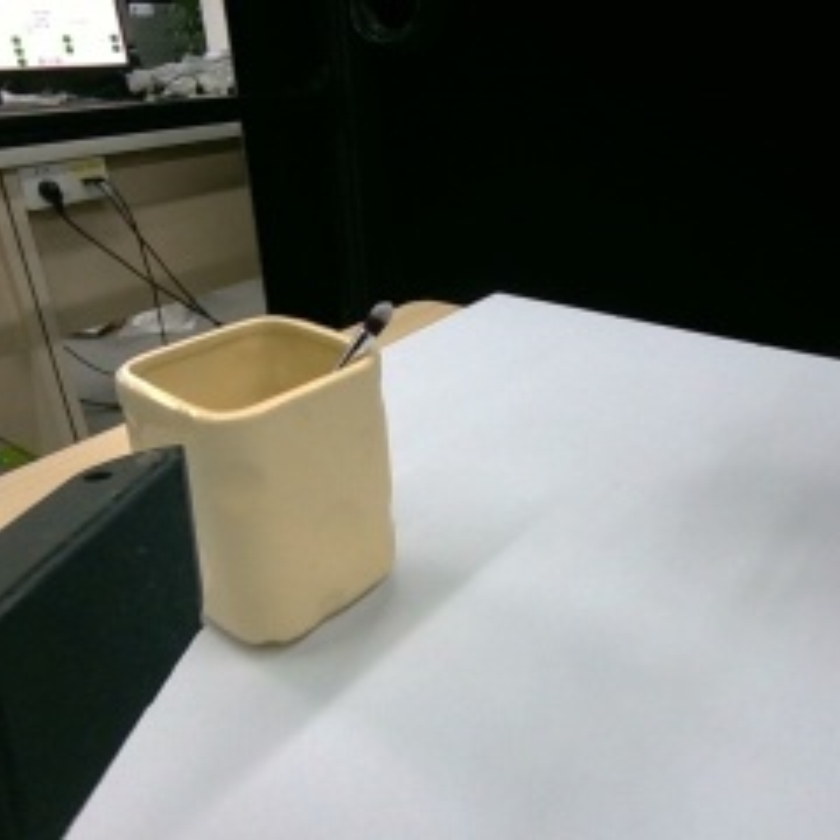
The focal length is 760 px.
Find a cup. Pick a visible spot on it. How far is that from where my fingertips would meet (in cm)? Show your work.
Where the fingertips would meet: pixel (554, 471), depth: about 11.4 cm
Cup: pixel (260, 474), depth: about 26.6 cm
Ahead = object depth - fingertip depth = 26.6 - 11.4 = 15.2 cm
Right of the fingertips: about -9.0 cm
Down from the fingertips: about 1.1 cm
Distance = sqrt(ahead^2 + right^2 + down^2) = sqrt(15.2^2 + (-9.0)^2 + 1.1^2) = 17.7 cm
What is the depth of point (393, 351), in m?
0.598
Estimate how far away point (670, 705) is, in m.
0.282
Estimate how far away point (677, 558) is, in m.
0.363
